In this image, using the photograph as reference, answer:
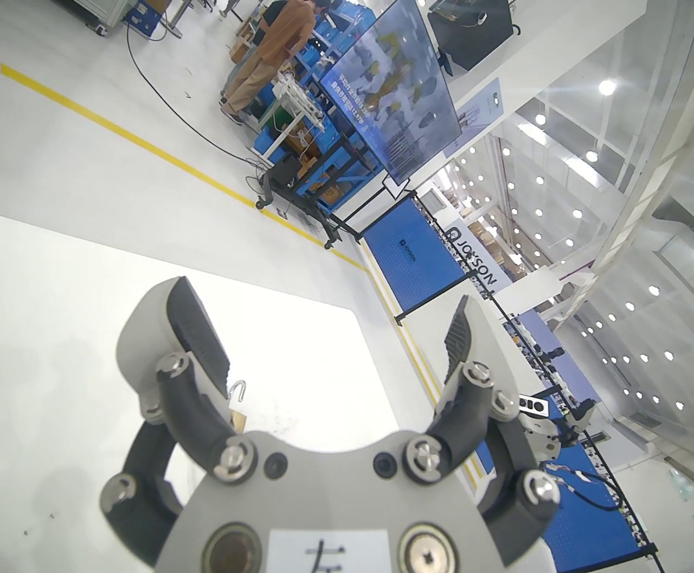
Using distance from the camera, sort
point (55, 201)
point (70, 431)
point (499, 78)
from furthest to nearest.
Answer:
point (499, 78)
point (55, 201)
point (70, 431)

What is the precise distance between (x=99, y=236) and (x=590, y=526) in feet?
14.06

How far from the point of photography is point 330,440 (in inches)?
21.17

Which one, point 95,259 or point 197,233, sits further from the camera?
point 197,233

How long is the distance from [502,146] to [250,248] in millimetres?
6872

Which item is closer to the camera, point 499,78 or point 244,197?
point 244,197

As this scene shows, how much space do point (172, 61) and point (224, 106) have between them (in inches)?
26.45

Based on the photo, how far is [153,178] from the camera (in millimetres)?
1546

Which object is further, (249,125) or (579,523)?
(249,125)

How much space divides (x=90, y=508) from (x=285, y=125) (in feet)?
12.64

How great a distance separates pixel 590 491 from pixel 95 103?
4915mm

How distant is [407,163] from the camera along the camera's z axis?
2.76 m

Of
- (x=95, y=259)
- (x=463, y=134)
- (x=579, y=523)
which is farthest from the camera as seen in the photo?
(x=463, y=134)

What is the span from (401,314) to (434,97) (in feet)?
8.11

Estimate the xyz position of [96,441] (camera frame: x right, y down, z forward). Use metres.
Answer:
(-0.268, 0.172, 0.266)

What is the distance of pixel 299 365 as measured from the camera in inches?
23.06

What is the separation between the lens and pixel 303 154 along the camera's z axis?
318.7 cm

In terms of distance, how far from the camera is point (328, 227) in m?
3.12

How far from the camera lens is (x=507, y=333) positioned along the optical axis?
2.84m

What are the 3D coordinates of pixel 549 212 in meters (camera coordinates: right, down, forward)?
(5.102, -1.777, 5.995)

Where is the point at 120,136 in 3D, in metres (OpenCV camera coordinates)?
(-1.340, -0.926, 1.501)

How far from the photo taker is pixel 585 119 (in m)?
4.01

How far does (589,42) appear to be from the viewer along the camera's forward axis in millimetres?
2610
